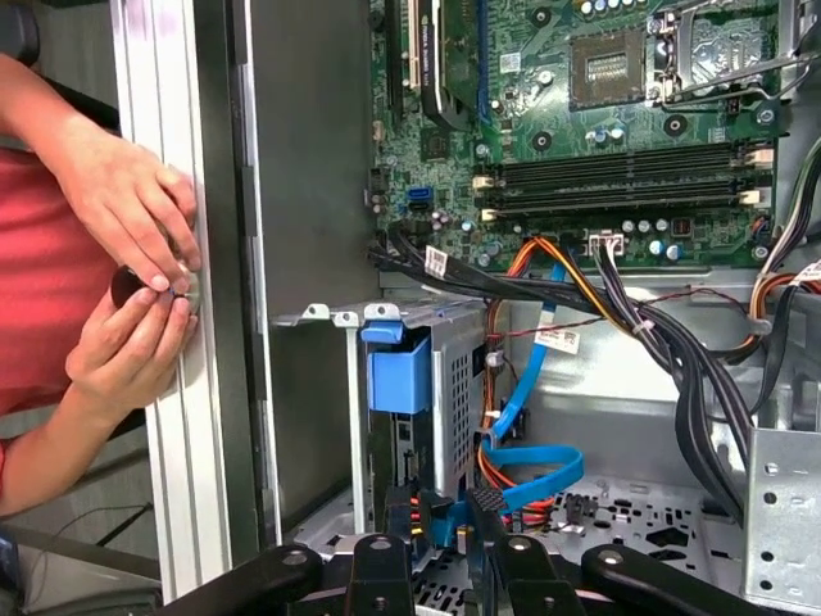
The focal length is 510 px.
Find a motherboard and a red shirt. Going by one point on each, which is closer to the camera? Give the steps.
Motherboard: at (574, 122), depth ≈ 31.2 cm
Red shirt: at (55, 270), depth ≈ 59.3 cm
Depths: 31.2 < 59.3
Closer: motherboard
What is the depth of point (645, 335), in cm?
25.4
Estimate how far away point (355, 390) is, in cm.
23.5
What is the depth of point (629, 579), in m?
0.10
